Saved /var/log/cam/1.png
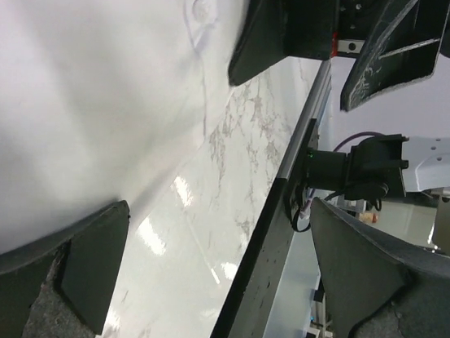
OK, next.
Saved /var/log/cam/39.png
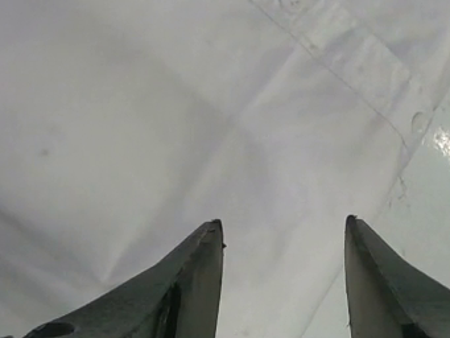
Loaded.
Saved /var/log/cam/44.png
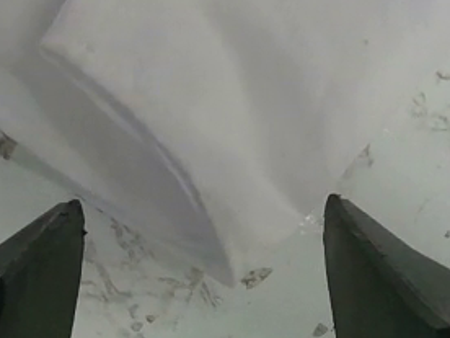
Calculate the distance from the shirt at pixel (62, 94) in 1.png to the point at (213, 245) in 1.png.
around 17.5 centimetres
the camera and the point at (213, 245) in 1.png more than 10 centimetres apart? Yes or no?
yes
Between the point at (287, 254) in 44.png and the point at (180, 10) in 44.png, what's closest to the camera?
the point at (180, 10) in 44.png
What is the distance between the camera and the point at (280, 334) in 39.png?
around 21.2 centimetres
